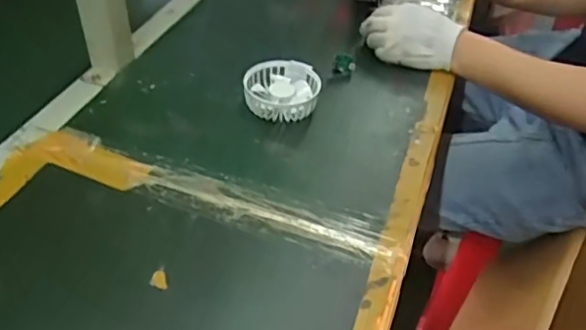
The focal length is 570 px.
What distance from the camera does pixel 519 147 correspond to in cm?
85.6

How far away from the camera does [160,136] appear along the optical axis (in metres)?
0.637

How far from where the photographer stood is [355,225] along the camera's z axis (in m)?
0.552

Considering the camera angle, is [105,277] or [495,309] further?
[495,309]

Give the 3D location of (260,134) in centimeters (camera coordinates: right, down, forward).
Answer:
(-3.7, -3.5, 63.8)

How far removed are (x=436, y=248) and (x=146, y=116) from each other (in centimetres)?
75.9

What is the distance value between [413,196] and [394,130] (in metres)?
0.117

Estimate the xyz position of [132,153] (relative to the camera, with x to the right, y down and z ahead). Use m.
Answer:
(-0.173, -0.012, 0.610)

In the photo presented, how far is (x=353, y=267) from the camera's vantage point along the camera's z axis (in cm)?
51.7

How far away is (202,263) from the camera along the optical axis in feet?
1.666

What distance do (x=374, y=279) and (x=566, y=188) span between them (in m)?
0.469

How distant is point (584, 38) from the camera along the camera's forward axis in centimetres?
102.7

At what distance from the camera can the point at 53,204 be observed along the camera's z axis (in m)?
0.548

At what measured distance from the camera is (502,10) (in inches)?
41.90

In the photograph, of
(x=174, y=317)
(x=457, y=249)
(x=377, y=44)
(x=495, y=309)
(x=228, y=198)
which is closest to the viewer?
(x=174, y=317)

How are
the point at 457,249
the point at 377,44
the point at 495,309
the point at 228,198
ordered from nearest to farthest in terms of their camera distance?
the point at 228,198, the point at 377,44, the point at 495,309, the point at 457,249

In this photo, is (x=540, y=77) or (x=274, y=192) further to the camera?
(x=540, y=77)

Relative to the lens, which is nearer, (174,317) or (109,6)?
(174,317)

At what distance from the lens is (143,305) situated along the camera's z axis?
478mm

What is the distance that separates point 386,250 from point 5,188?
0.378m

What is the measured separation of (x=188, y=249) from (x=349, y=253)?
0.149 metres

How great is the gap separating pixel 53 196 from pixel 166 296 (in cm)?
16.4

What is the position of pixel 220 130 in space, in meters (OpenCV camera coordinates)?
(-0.084, -0.041, 0.657)
